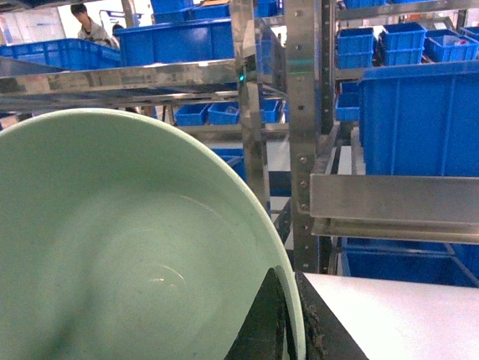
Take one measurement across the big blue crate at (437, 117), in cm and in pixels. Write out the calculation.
Physical span ≈ 15.2 cm
Edges: (437, 64), (437, 174)
Apparent span = 174 - 64 = 110 px
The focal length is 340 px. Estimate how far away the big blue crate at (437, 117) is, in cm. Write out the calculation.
Depth = focal length * physical span / apparent span = 340 * 15.2 / 110 = 47.0 cm
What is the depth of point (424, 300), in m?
0.528
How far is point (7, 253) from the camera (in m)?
0.117
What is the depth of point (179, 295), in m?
0.124
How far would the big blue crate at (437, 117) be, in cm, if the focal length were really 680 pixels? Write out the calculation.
Depth = focal length * physical span / apparent span = 680 * 15.2 / 110 = 94.0 cm
